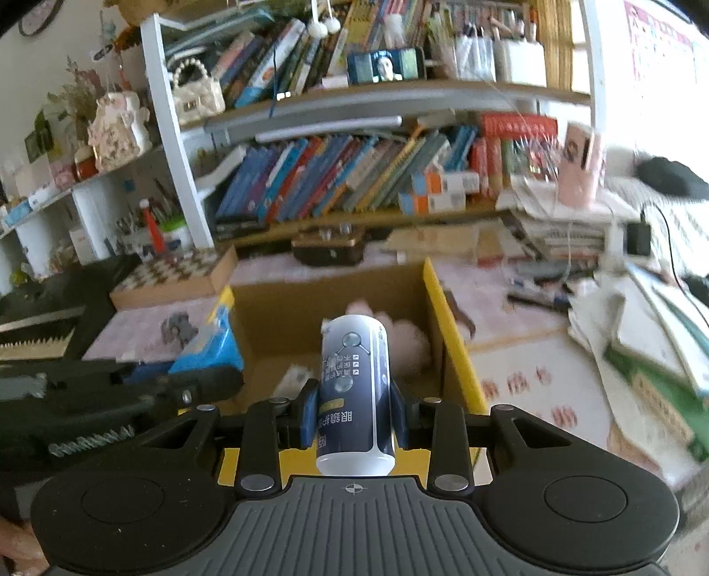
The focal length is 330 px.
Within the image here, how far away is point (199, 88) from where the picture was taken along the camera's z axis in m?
0.500

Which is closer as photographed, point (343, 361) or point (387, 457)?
point (387, 457)

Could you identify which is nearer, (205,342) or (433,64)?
(205,342)

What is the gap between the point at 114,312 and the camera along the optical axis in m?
0.598

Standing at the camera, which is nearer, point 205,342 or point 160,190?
point 205,342

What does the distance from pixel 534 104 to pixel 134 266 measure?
118.2cm

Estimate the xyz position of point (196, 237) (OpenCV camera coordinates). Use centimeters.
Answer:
(-35.6, -15.6, 66.8)

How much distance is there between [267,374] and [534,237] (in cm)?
49.3

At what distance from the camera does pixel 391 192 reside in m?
0.708

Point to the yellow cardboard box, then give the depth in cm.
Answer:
(448, 336), 26.8 cm

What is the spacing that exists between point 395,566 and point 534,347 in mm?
400

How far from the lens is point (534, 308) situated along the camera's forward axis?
43.3 centimetres

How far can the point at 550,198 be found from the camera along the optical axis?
21.48 inches

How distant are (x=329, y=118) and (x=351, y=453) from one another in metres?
0.749

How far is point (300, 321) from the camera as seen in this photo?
39.0 centimetres

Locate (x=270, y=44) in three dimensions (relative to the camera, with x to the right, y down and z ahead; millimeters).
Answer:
(-172, -526, 492)

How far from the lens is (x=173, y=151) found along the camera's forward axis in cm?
55.2

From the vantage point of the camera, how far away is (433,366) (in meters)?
0.350
